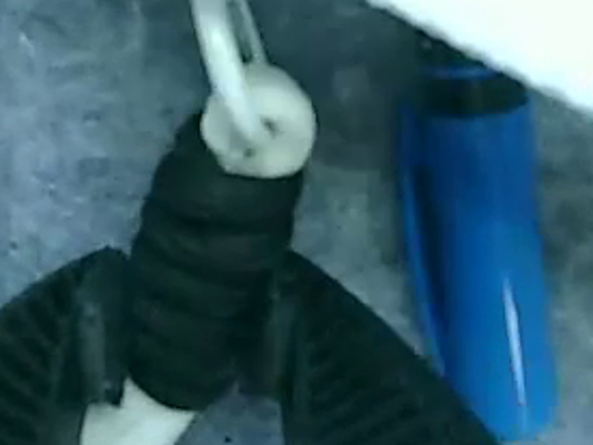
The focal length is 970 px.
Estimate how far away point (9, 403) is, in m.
0.10
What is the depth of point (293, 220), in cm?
10.8
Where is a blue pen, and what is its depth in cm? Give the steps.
Location: (469, 160)
Edges: (404, 245), (537, 233)
Size in pixels = sqrt((537 - 404)**2 + (245 - 233)**2) = 134 px
Real size ~ 1.5 cm
Distance from the camera = focal length * real size / size in pixels = 970 * 1.5 / 134 = 10.9 cm
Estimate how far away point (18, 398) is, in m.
0.10
